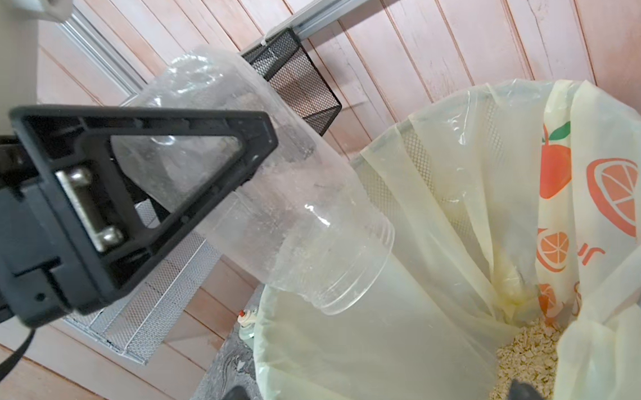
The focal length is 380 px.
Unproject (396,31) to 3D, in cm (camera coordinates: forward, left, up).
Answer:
(50.7, -10.7, 21.8)

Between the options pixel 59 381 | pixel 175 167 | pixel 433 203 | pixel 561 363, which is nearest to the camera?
pixel 561 363

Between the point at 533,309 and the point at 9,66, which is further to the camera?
the point at 533,309

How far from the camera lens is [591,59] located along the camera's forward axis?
0.41 meters

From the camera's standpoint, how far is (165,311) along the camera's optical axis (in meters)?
0.72

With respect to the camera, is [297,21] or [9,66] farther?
[297,21]

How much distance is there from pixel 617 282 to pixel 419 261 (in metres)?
0.22

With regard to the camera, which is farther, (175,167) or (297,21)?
(297,21)

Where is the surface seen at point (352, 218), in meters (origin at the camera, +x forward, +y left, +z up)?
(0.183, -0.016, -0.008)

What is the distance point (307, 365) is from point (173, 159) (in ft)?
0.55

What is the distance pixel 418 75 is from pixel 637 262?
17.75 inches

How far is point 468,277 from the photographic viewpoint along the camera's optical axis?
14.02 inches

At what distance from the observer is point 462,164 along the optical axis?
1.066 ft

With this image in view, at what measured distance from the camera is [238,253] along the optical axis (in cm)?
18.3

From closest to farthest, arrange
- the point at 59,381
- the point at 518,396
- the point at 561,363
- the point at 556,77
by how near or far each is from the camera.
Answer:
the point at 518,396 < the point at 561,363 < the point at 556,77 < the point at 59,381

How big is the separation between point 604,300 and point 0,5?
25.5cm

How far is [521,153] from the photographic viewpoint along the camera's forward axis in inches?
11.53

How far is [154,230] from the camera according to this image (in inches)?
5.71

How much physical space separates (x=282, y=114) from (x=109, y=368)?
0.78m

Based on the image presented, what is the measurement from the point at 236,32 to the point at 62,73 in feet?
1.18

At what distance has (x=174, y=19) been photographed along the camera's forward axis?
68.6 cm

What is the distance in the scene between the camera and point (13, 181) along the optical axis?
145 millimetres

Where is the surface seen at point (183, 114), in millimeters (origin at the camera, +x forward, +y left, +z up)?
(143, 46, 28)
